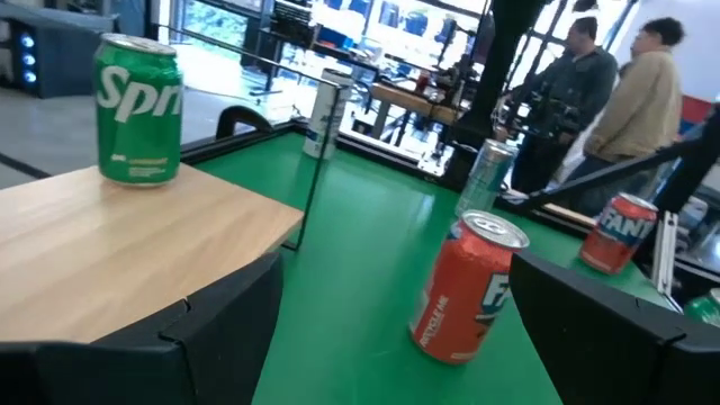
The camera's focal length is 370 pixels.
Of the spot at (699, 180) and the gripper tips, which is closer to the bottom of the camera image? The gripper tips are nearer the bottom of the camera image than the spot at (699, 180).
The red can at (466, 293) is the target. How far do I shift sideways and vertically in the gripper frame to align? Aligning the claw with the red can at (466, 293) in the gripper's own frame takes 7.1cm right and 10.8cm down.
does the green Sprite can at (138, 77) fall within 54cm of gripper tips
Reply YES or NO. YES
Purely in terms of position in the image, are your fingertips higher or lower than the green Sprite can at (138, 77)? In the image, the fingertips appear lower than the green Sprite can at (138, 77).
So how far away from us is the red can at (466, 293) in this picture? The camera is 29.0cm from the red can at (466, 293).
